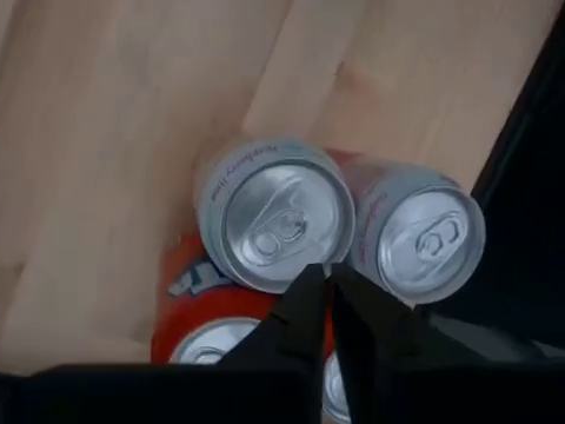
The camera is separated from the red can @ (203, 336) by 15.0 centimeters.
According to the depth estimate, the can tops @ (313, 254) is 15.3 centimeters from the camera.
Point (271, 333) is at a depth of 6.6 centimeters.
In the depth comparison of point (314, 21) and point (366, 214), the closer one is point (366, 214).
